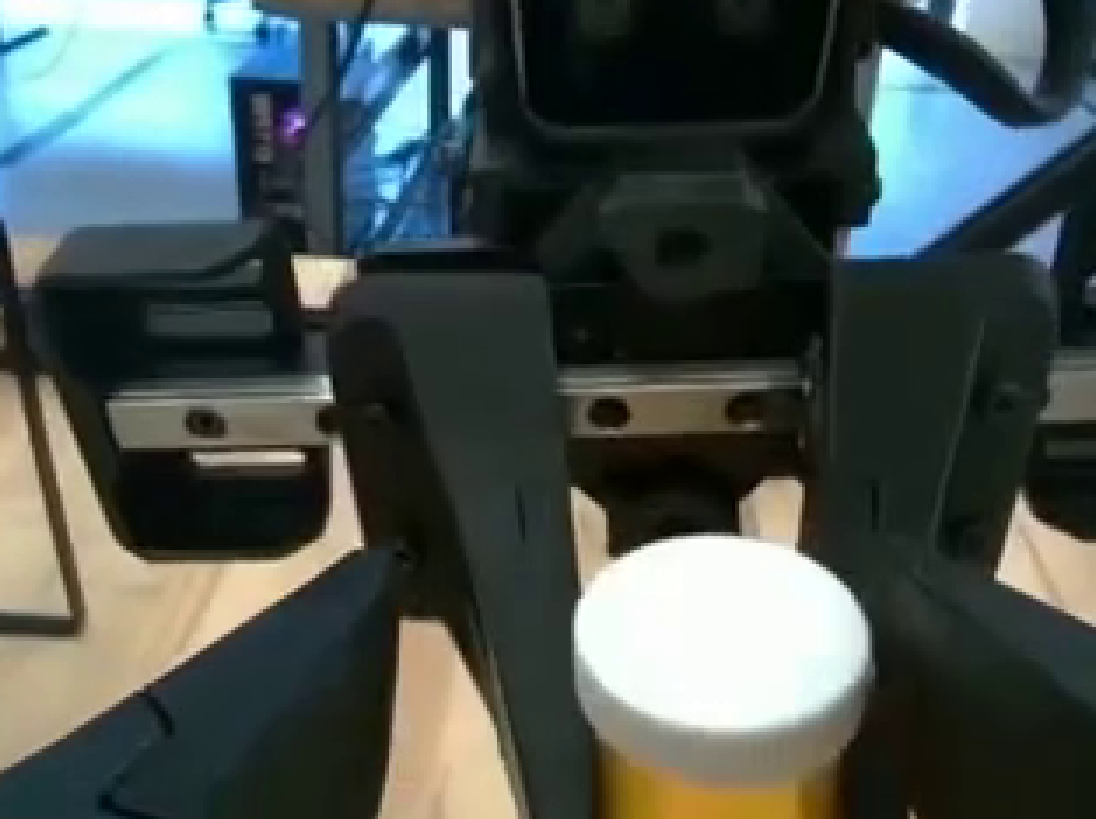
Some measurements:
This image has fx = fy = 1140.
Would the white cap at <719, 621> make it through a 5.8 centimetres-wide passage? Answer: yes
How far is the white cap at <719, 621> from me, looking through this camera? Answer: around 9.6 centimetres
